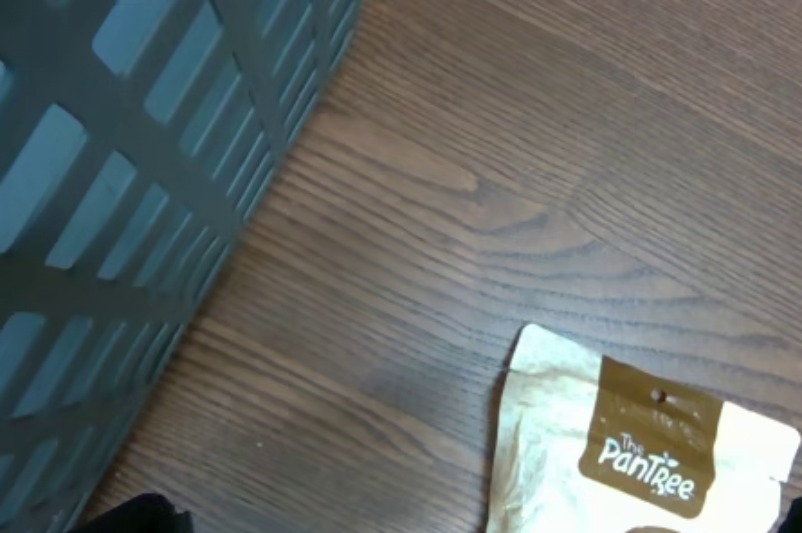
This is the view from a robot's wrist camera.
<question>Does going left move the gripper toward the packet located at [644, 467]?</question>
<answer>no</answer>
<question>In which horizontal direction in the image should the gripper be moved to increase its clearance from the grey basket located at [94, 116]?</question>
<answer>right</answer>
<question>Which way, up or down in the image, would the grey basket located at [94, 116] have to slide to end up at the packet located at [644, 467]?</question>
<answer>down</answer>
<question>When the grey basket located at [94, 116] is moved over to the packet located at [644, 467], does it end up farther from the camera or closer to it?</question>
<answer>farther</answer>
